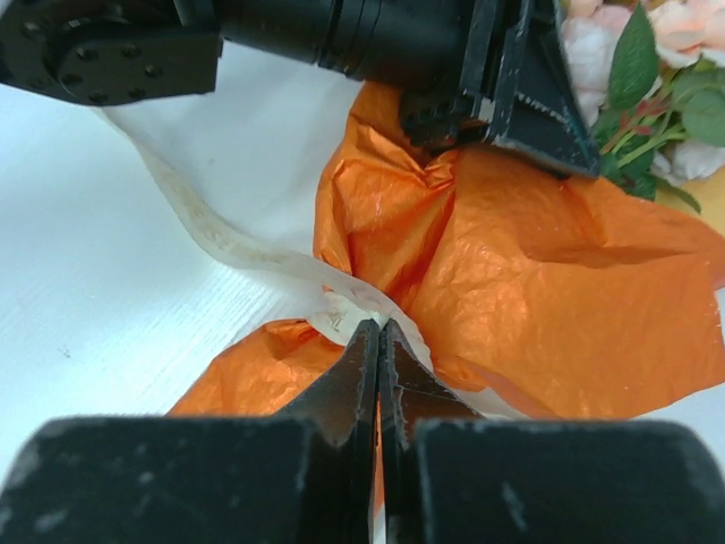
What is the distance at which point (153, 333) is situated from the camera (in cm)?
28.7

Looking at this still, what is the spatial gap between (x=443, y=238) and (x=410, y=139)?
0.234ft

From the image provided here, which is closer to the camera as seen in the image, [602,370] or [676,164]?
[602,370]

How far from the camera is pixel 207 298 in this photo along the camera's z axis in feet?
0.955

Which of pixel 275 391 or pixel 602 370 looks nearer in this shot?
pixel 602 370

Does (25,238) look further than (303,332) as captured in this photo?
Yes

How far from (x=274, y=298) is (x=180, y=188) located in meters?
0.090

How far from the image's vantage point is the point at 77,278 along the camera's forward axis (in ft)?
0.959

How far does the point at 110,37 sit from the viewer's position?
0.170m

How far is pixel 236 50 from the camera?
0.321 meters

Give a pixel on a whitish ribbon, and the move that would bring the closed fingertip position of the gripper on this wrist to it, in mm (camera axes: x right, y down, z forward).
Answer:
[235,244], offset (-81, -34, 146)

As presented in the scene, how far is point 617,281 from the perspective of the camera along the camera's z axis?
21.9 centimetres

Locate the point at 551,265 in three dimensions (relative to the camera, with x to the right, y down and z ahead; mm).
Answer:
(86, -3, 218)

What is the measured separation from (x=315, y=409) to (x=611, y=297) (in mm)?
184

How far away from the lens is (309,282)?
0.947 ft

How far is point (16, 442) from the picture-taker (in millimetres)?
275

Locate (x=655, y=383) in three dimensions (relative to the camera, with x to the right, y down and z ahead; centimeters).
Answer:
(13.2, 5.0, 21.4)

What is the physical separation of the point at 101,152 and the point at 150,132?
32 mm
